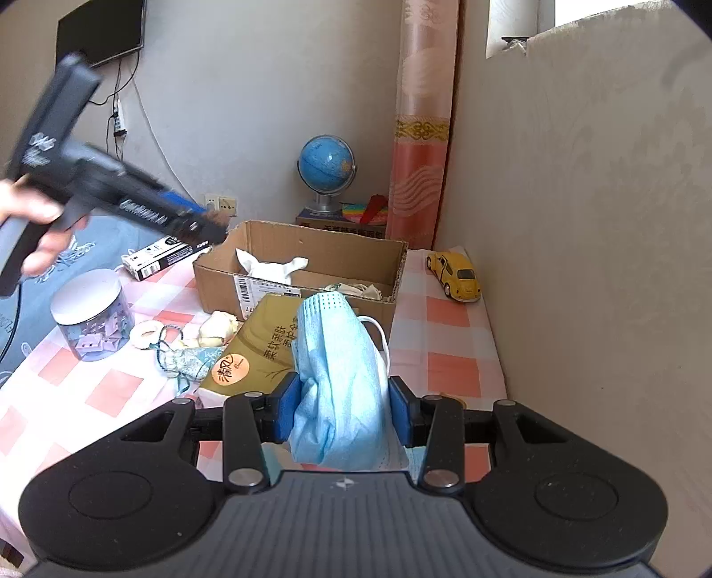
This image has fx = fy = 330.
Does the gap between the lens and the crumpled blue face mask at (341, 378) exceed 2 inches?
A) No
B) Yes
B) Yes
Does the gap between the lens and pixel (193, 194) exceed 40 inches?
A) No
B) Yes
B) Yes
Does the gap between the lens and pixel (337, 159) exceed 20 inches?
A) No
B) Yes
B) Yes
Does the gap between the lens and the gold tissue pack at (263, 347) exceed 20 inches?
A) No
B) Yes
A) No
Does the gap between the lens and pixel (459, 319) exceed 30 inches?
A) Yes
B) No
B) No
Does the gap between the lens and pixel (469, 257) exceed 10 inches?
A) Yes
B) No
A) Yes
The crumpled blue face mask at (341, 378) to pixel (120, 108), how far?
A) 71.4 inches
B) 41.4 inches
A) 71.4 inches
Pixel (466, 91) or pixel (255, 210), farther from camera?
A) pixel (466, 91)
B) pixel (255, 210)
B) pixel (255, 210)
